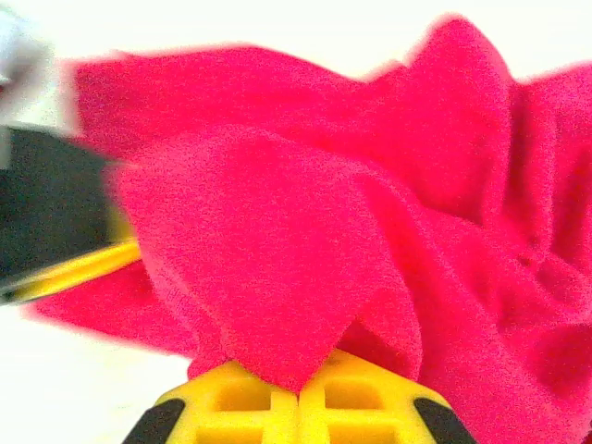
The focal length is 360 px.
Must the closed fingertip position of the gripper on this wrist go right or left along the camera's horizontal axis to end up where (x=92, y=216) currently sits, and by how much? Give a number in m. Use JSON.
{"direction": "left", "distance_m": 0.080}

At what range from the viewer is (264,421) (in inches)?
2.28

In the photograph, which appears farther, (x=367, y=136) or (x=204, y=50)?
(x=204, y=50)

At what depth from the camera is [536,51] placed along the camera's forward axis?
8.27 inches

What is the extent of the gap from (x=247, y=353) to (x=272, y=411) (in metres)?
0.012

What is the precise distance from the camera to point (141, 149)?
234mm

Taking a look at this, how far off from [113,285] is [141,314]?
0.025 m

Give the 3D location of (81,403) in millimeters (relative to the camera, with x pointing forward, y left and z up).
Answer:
(267, 156, -134)

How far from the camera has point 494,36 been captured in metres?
0.213

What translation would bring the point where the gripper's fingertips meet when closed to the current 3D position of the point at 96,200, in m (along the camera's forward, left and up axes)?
(0.052, 0.079, 0.044)

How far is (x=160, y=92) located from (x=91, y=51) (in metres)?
0.069

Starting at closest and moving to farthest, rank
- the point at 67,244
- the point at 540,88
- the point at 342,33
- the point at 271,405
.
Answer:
1. the point at 271,405
2. the point at 67,244
3. the point at 540,88
4. the point at 342,33

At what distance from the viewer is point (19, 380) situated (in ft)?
0.898

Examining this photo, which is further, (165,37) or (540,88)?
(165,37)

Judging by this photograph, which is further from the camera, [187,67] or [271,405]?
[187,67]

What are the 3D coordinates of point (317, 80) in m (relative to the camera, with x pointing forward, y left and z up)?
(0.219, -0.016, 0.086)

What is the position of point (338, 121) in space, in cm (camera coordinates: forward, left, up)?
(20.5, -2.6, 5.7)

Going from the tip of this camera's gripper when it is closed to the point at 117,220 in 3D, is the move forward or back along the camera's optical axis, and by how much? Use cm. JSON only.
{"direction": "forward", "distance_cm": 5.4}

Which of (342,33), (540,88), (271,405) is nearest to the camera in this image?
(271,405)

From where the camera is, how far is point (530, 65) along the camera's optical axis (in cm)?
21.1

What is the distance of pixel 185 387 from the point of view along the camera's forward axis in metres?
0.068

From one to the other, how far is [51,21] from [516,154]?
31.3 centimetres

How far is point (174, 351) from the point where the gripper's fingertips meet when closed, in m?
0.177

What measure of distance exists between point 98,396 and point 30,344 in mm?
66

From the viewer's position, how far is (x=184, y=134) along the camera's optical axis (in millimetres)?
229

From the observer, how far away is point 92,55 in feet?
0.823

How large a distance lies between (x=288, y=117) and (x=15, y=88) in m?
0.206
